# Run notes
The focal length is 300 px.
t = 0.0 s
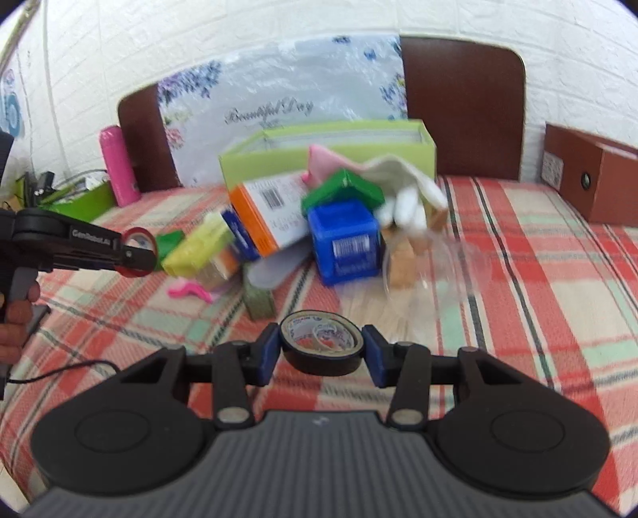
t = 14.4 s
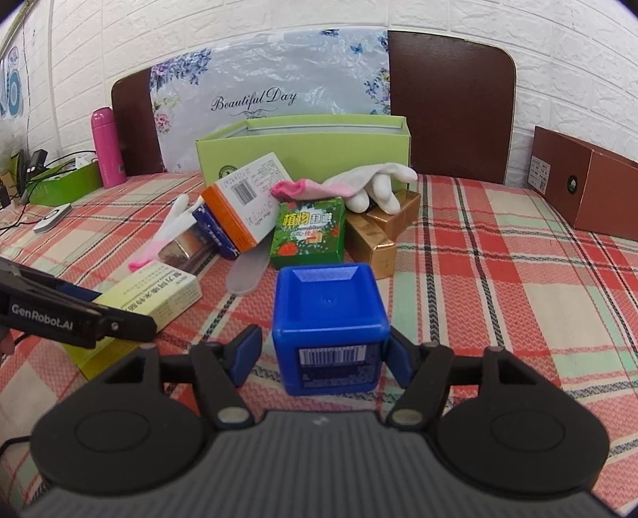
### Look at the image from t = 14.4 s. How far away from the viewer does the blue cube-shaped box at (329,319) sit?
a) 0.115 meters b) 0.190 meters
a)

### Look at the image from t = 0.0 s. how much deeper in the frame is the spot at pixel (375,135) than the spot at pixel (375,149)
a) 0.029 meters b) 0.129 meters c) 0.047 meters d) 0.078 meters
b)

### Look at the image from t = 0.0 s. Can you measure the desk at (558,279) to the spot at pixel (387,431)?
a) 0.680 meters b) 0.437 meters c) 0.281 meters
c)

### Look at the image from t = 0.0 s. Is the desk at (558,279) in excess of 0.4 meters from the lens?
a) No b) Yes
a)

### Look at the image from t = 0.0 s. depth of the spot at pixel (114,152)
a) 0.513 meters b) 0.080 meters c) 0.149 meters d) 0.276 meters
a)

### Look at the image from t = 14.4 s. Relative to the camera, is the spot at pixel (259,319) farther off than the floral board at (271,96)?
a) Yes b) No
b)

